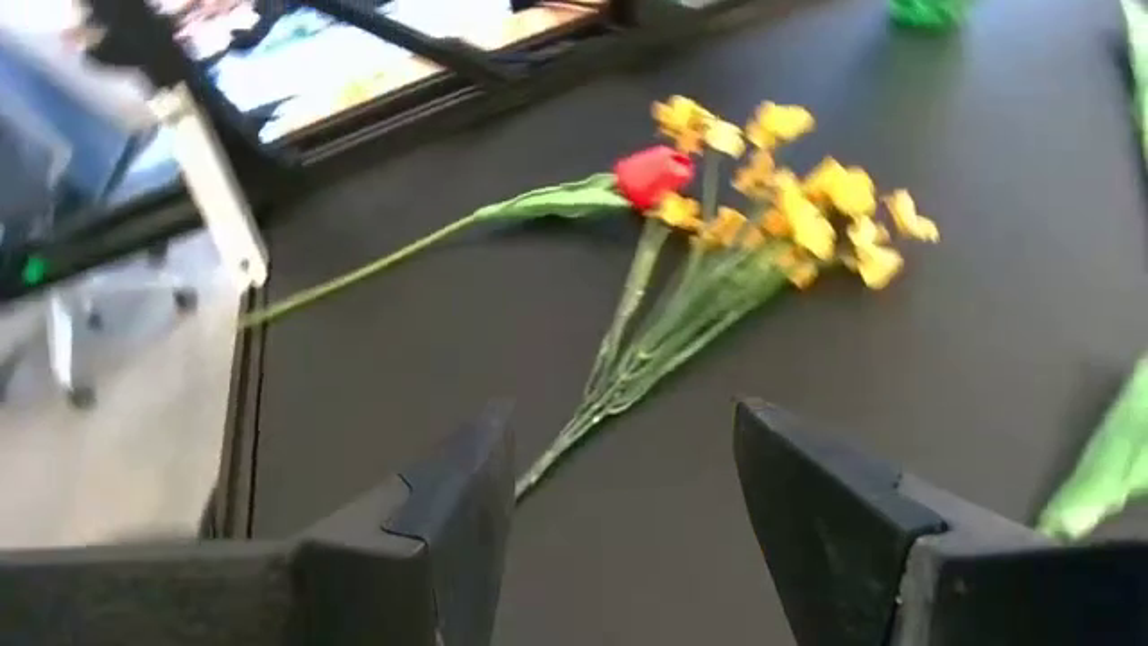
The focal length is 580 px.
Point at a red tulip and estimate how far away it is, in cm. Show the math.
Pixel: (655, 171)
Edge pixels: (620, 191), (687, 158)
Size in the image = √((687 - 620)² + (191 - 158)²) = 75 px
Physical size ≈ 4.6 cm
Depth = focal length · physical size / size in the image = 580 · 4.6 / 75 = 35.6 cm
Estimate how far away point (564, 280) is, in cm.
35.3
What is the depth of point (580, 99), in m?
0.486
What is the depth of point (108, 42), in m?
0.387
